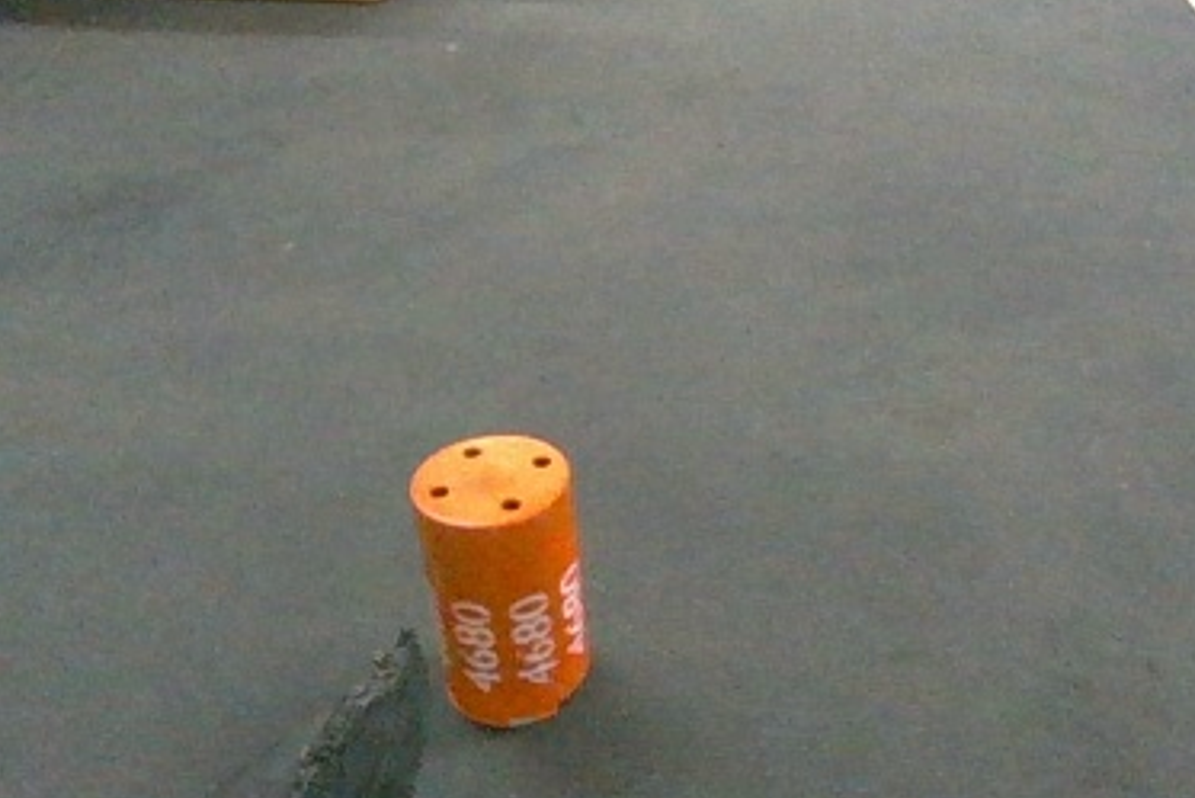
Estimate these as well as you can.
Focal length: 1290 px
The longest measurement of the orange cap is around 8.9 cm.
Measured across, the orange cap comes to 4.3 cm.
